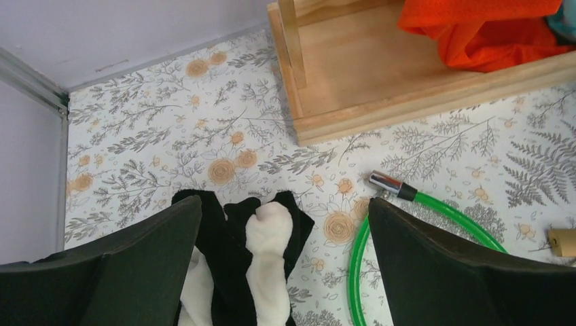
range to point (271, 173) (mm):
406
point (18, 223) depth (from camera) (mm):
399
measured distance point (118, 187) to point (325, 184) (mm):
307
